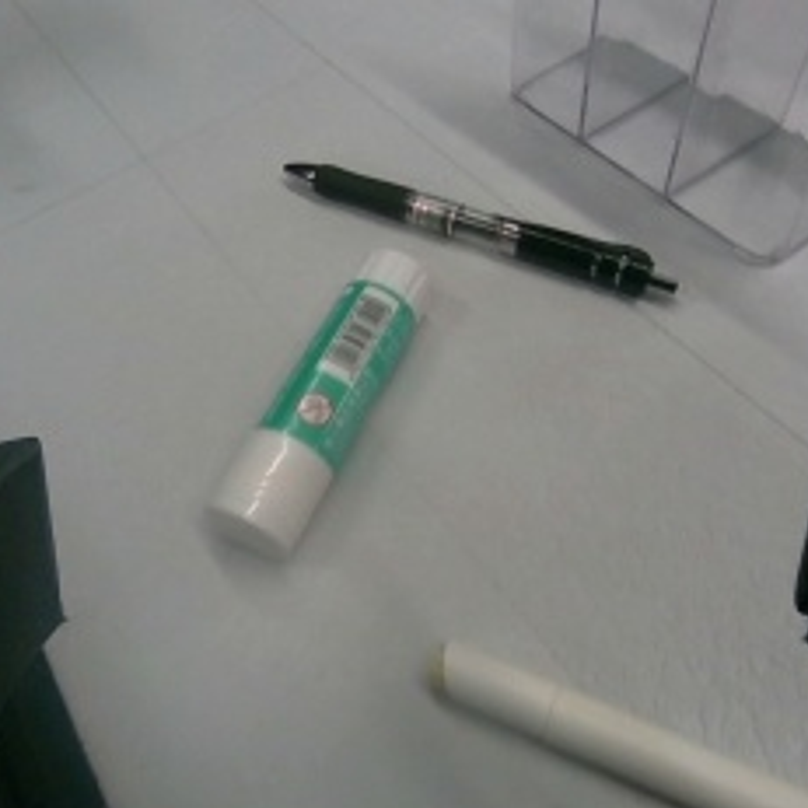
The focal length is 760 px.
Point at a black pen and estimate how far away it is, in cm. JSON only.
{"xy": [610, 267], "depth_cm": 23.7}
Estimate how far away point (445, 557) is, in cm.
20.1
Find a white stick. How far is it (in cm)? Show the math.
Position in the image: (704, 781)
Endpoints: (648, 790), (671, 735)
Apparent size = sqrt((671 - 648)**2 + (790 - 735)**2) = 60 px
Actual size ~ 1.3 cm
Distance = focal length * actual size / apparent size = 760 * 1.3 / 60 = 16.5 cm
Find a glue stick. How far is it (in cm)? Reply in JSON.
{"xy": [278, 480], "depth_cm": 19.5}
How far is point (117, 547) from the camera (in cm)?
21.8
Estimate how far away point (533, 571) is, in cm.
19.6
